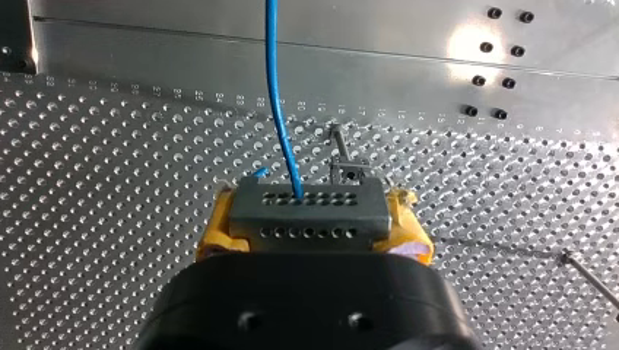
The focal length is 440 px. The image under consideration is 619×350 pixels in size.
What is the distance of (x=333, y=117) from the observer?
45.3 cm

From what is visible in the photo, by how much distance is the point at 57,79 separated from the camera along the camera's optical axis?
17.19 inches

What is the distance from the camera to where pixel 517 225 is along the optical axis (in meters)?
0.499

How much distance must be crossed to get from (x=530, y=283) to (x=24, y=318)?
624 mm

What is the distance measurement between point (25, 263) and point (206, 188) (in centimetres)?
24.1

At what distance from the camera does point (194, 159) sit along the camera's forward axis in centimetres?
47.1

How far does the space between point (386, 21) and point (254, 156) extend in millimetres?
189

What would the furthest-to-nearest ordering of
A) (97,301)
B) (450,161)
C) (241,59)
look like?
(97,301)
(450,161)
(241,59)

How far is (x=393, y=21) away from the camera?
0.418 metres

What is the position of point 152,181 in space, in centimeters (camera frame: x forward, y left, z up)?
(48.1, 17.3, 0.6)

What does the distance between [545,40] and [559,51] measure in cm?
2.0

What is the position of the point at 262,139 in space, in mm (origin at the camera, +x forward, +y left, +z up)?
(462, 52, 51)

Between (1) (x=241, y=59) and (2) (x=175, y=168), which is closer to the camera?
(1) (x=241, y=59)

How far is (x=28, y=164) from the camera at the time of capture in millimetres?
474

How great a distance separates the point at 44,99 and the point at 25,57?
0.140ft

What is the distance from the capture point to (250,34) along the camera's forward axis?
423 mm

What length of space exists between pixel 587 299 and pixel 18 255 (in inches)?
26.85

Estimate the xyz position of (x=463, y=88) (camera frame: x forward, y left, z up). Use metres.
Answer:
(0.441, -0.152, 0.099)

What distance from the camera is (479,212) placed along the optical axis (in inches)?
19.41

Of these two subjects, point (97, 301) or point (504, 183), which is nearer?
point (504, 183)

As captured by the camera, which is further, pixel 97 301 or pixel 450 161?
pixel 97 301

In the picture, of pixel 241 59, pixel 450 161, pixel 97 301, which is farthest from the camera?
pixel 97 301

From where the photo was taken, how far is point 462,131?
0.459 m
